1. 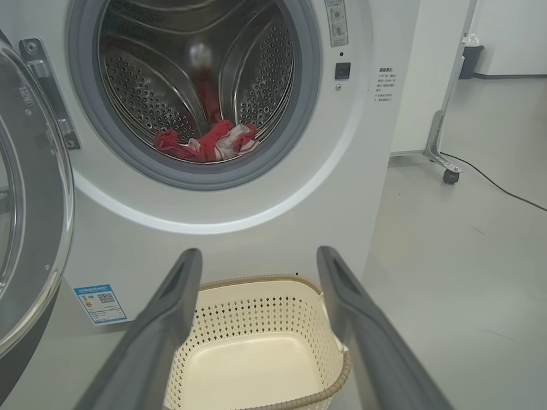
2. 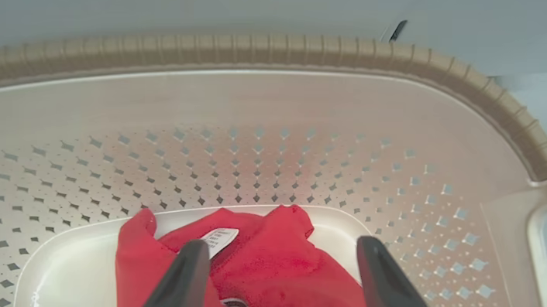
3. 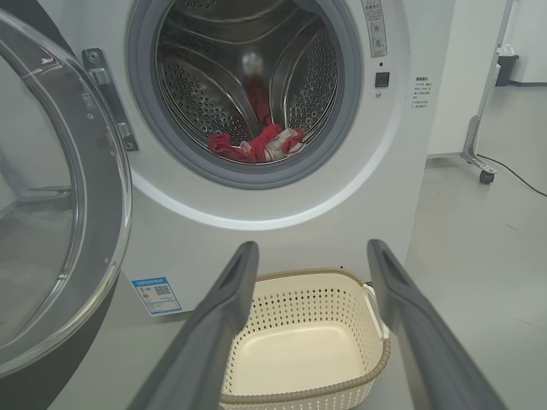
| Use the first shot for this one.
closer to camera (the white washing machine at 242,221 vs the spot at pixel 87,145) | The spot at pixel 87,145 |
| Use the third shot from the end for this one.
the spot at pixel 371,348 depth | 6.5 cm |
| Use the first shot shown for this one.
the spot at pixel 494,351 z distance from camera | 53.7 cm |
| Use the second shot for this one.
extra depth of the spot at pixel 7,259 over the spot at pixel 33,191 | 2.6 cm |
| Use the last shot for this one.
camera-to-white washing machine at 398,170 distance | 44.9 cm |
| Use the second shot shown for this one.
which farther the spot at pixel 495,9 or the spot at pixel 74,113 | The spot at pixel 495,9 |
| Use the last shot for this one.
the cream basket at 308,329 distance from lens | 53.6 cm |
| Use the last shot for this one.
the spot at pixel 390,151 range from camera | 43.1 cm |
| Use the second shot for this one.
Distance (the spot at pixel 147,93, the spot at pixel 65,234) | 12.8 cm |
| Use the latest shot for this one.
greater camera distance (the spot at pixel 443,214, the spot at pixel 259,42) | The spot at pixel 443,214 |
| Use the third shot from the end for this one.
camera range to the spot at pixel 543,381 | 48.8 cm |
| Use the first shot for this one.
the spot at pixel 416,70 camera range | 99.2 cm |
